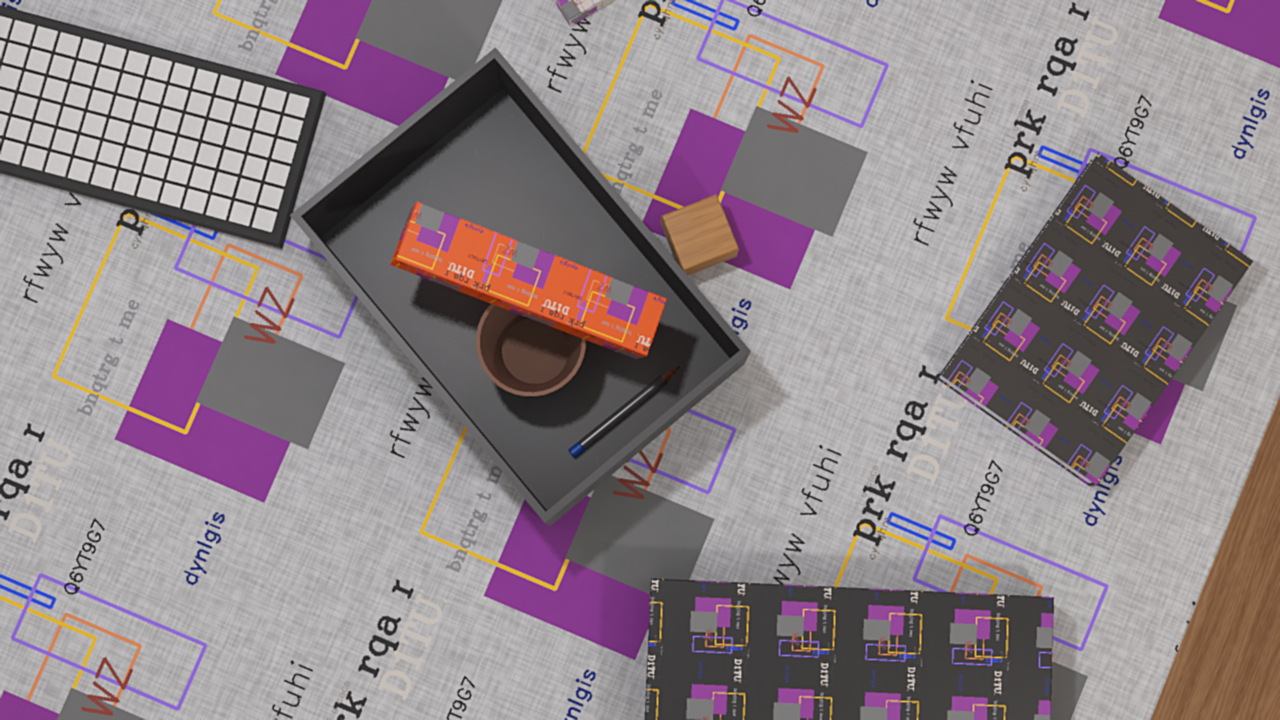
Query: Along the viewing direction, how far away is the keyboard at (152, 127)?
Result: 1.93 m.
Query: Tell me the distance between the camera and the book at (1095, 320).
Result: 1.90 m.
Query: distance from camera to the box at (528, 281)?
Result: 1.79 m.
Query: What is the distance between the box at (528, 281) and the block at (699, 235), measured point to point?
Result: 0.16 m.
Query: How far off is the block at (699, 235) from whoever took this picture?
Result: 1.89 m.
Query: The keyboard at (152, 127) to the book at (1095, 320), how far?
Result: 0.76 m.
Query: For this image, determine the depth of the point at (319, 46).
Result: 1.95 m.
